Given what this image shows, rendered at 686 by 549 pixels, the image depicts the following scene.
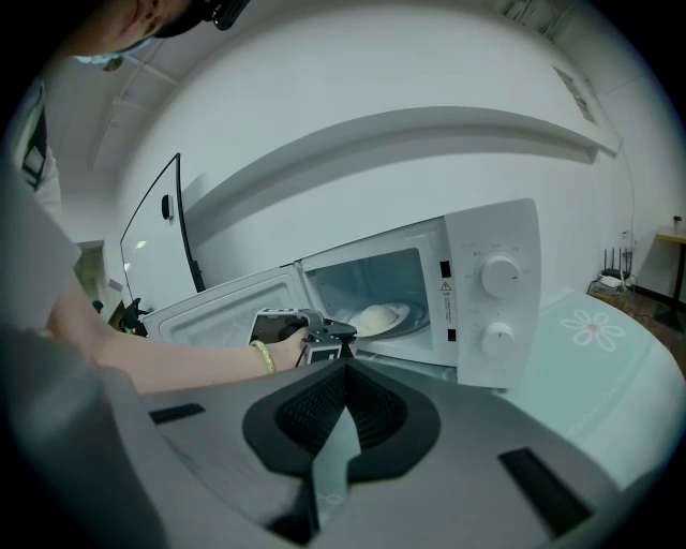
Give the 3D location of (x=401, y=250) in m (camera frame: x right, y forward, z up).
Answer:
(0.084, 0.230, 0.037)

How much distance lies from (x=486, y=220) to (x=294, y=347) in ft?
0.896

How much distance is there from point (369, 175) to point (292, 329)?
726 millimetres

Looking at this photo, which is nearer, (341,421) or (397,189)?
(341,421)

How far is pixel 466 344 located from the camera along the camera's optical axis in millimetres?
172

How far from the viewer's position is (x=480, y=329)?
154 mm

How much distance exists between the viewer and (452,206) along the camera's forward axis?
650 mm

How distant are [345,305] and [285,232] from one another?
0.506 m

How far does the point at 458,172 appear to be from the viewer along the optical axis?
613 mm

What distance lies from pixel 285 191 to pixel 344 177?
302 millimetres

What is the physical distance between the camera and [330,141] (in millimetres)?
601

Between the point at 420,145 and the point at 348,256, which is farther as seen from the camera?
the point at 420,145

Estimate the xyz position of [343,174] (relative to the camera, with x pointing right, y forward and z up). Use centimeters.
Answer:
(-0.5, 69.0, 47.5)

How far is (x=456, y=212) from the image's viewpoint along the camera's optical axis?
142 millimetres

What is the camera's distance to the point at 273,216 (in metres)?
0.766

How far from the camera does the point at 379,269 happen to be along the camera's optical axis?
0.557 metres

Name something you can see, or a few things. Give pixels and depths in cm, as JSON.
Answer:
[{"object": "dish", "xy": [381, 318], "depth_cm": 34.9}]

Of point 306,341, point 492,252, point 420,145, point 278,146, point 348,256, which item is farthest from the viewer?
point 420,145
